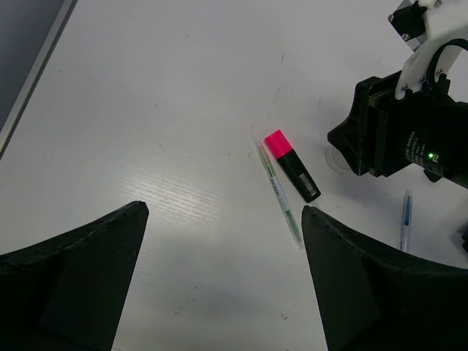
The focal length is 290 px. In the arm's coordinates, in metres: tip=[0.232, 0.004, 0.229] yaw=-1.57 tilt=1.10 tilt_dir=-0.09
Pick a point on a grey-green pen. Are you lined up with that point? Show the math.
Grey-green pen: pixel (264, 156)
Going straight down, the gripper lands at: (201, 227)
Gap right in the picture ≈ 0.081 m
Gap up in the picture ≈ 0.095 m
Picture right, in the arm's axes = (cos(yaw), sin(yaw)) = (cos(-1.57), sin(-1.57)) = (0.001, -1.000)
Picture up, in the arm's axes = (-sin(yaw), cos(yaw)) = (1.000, 0.001)
Move = gap right × picture right + gap up × picture up = 0.081 × (0.001, -1.000) + 0.095 × (1.000, 0.001) = (0.095, -0.081) m
New position = tip + move = (0.232, 0.004) + (0.095, -0.081) = (0.327, -0.077) m
Length of the move = √(0.095² + (-0.081)²) = 0.125 m
Lined up (within 0.02 m)? 0.125 ≥ 0.02, so no
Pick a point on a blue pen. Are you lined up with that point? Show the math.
Blue pen: pixel (408, 194)
Going straight down, the gripper lands at: (201, 227)
Gap right in the picture ≈ 0.296 m
Gap up in the picture ≈ 0.050 m
Picture right, in the arm's axes = (cos(yaw), sin(yaw)) = (cos(-1.57), sin(-1.57)) = (0.001, -1.000)
Picture up, in the arm's axes = (-sin(yaw), cos(yaw)) = (1.000, 0.001)
Move = gap right × picture right + gap up × picture up = 0.296 × (0.001, -1.000) + 0.050 × (1.000, 0.001) = (0.050, -0.296) m
New position = tip + move = (0.232, 0.004) + (0.050, -0.296) = (0.282, -0.292) m
Length of the move = √(0.050² + (-0.296)²) = 0.300 m
Lined up (within 0.02 m)? 0.300 ≥ 0.02, so no
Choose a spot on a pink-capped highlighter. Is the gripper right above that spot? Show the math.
Pink-capped highlighter: pixel (281, 150)
Going straight down, the gripper lands at: (201, 227)
Gap right in the picture ≈ 0.101 m
Gap up in the picture ≈ 0.100 m
Picture right, in the arm's axes = (cos(yaw), sin(yaw)) = (cos(-1.57), sin(-1.57)) = (0.001, -1.000)
Picture up, in the arm's axes = (-sin(yaw), cos(yaw)) = (1.000, 0.001)
Move = gap right × picture right + gap up × picture up = 0.101 × (0.001, -1.000) + 0.100 × (1.000, 0.001) = (0.100, -0.101) m
New position = tip + move = (0.232, 0.004) + (0.100, -0.101) = (0.332, -0.097) m
Length of the move = √(0.100² + (-0.101)²) = 0.142 m
Lined up (within 0.02 m)? 0.142 ≥ 0.02, so no
